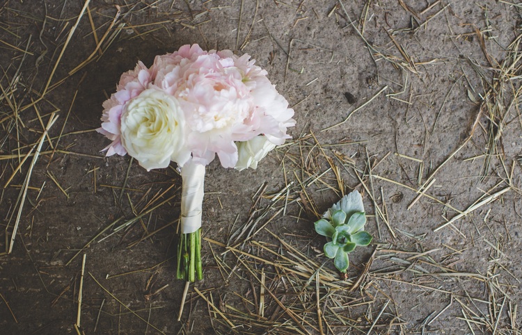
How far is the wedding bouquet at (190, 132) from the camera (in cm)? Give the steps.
Opposite edges: (287, 102), (176, 276)
Actual span ~ 21.4 cm
Span in pixels = sqrt((287 - 176)**2 + (276 - 102)**2) = 206 px
Focal length ~ 800 px
Distance from the camera = focal length * actual span / span in pixels = 800 * 21.4 / 206 = 83.1 cm
